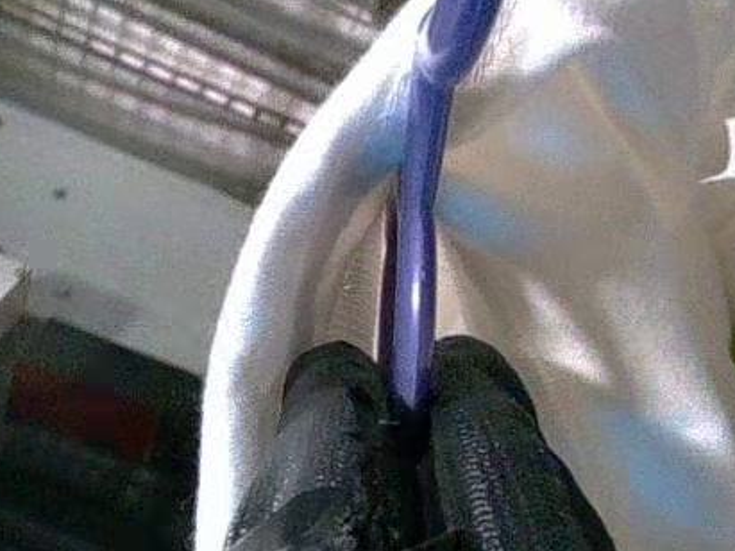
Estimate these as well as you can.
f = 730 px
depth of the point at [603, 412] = 12.2 cm
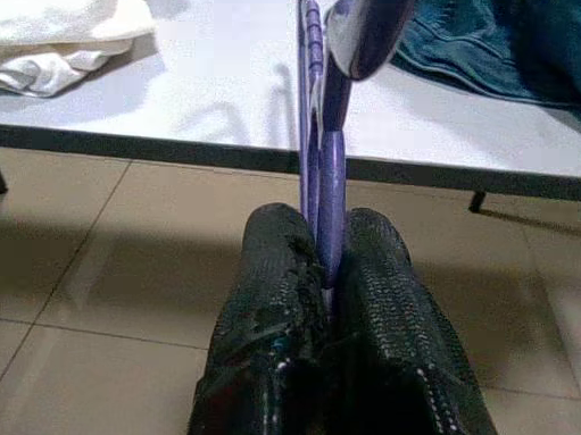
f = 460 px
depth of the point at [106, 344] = 93.2 cm
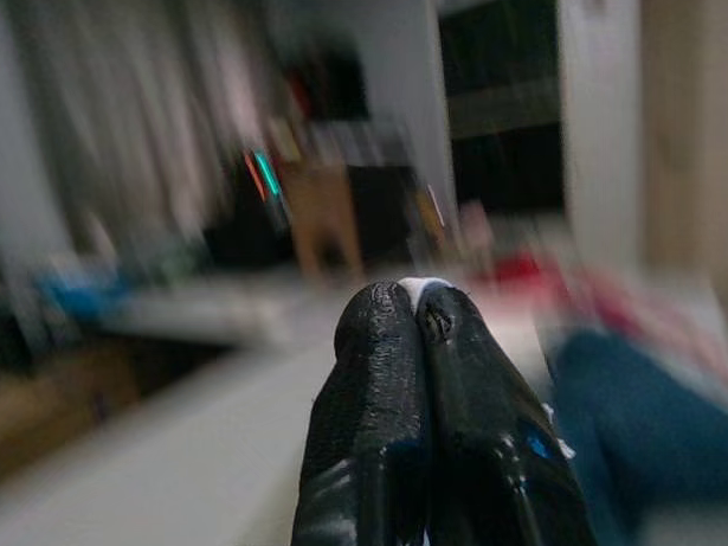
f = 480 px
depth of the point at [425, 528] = 6.3 cm
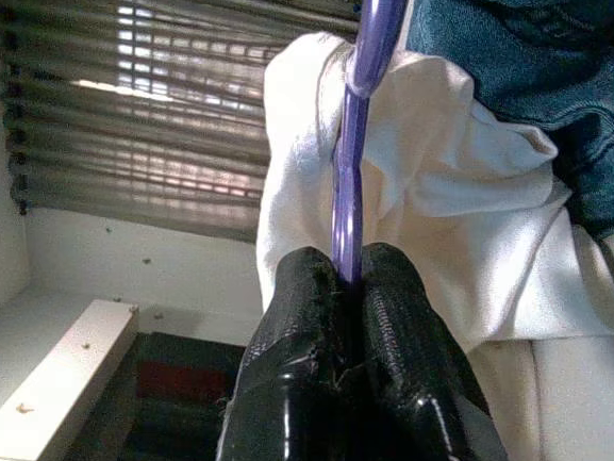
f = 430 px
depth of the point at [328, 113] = 10.4 cm
